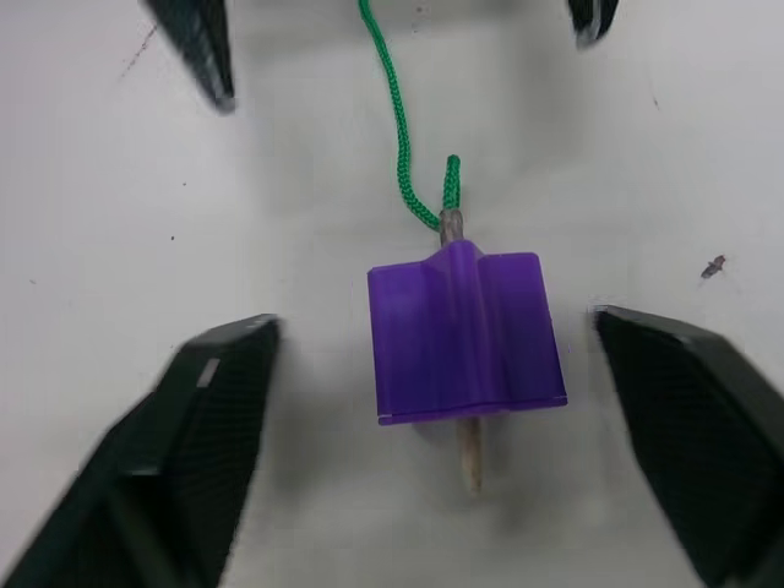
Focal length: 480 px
The true width of the purple star-sided plastic block is 3 cm.
The camera sees the purple star-sided plastic block at a depth of 8 cm.
